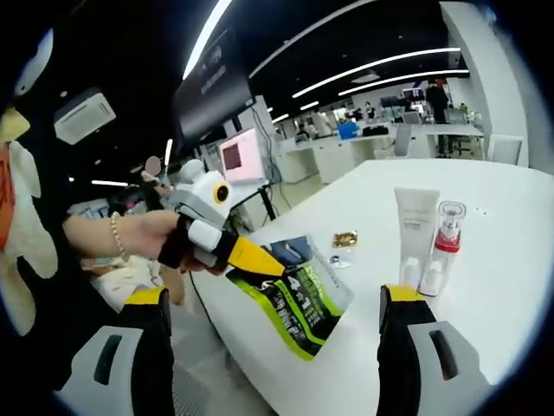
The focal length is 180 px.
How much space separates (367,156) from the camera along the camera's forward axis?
8.249ft

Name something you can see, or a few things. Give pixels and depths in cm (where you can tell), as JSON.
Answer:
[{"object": "gold sachet", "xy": [344, 238], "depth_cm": 44.7}, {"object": "green-and-black pouch", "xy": [293, 302], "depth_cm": 14.0}, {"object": "red collar", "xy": [444, 238]}, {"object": "white tube", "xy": [415, 227], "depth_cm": 17.7}, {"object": "small clear sachet", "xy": [339, 258]}]

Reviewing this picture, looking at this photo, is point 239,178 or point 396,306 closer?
point 396,306

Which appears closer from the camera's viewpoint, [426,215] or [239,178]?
[426,215]

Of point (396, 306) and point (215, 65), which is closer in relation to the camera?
point (396, 306)

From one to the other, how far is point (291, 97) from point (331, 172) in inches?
129.15

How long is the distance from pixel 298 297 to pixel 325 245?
1.085 feet

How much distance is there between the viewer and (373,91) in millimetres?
4097

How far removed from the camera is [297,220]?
25.69 inches

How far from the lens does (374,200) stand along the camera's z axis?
570 millimetres

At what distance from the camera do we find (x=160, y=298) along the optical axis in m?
0.082

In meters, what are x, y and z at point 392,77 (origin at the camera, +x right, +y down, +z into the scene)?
(3.458, -3.846, 3.453)

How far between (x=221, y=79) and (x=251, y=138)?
0.283 meters

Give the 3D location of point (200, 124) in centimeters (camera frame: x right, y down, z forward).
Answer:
(-35.2, -40.5, 75.9)

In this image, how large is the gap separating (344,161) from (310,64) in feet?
8.723

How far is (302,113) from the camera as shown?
16.118 feet

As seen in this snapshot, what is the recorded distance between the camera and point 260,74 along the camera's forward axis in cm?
326.2

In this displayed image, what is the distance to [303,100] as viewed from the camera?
475.0 cm
